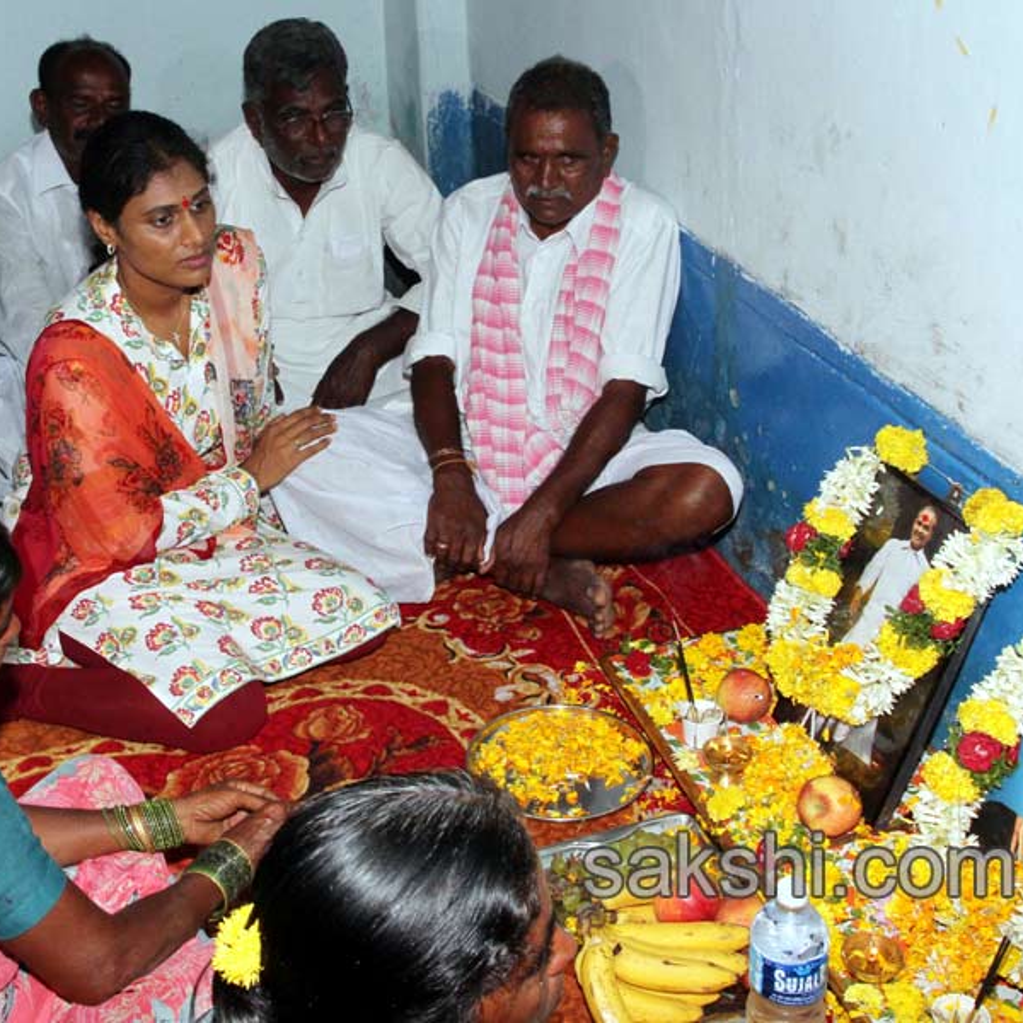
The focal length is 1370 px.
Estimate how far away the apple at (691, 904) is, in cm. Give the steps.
Opposite edges: (653, 904), (720, 903)
Physical span ≈ 13.6 cm
Apparent span = √((720 - 653)² + (904 - 903)²) = 67 px
Depth = focal length · physical span / apparent span = 1370 · 13.6 / 67 = 278.1 cm
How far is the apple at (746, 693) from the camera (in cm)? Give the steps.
Opposite edges: (716, 696), (775, 696)
Physical span ≈ 14.3 cm
Apparent span = 775 - 716 = 59 px
Depth = focal length · physical span / apparent span = 1370 · 14.3 / 59 = 332.1 cm
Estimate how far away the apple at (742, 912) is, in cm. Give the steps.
Opposite edges: (718, 907), (761, 907)
Physical span ≈ 8.7 cm
Apparent span = 761 - 718 = 43 px
Depth = focal length · physical span / apparent span = 1370 · 8.7 / 43 = 277.2 cm
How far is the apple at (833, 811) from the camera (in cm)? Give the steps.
Opposite edges: (795, 806), (863, 806)
Physical span ≈ 14.6 cm
Apparent span = 863 - 795 = 68 px
Depth = focal length · physical span / apparent span = 1370 · 14.6 / 68 = 294.1 cm
